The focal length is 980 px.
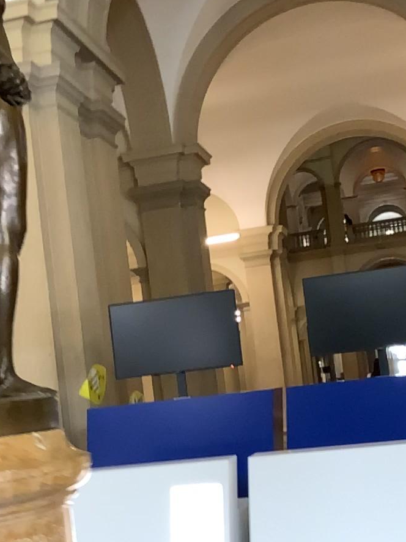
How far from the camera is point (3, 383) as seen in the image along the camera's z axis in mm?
1679

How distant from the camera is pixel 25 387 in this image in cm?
167

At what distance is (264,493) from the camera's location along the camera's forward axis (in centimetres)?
471

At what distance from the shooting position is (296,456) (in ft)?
15.4

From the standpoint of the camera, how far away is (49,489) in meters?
1.55
